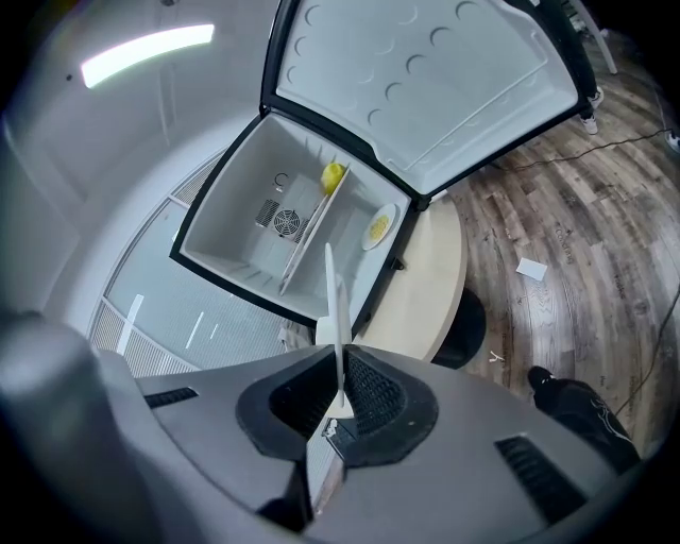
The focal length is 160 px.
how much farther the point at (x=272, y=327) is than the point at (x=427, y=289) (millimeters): 845
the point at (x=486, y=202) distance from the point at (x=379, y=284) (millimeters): 1273
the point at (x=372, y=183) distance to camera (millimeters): 393
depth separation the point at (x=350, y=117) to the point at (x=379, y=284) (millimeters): 135
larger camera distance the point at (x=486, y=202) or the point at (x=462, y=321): point at (x=486, y=202)
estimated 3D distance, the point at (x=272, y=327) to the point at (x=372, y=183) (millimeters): 1172
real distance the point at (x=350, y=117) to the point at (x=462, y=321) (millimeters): 1047
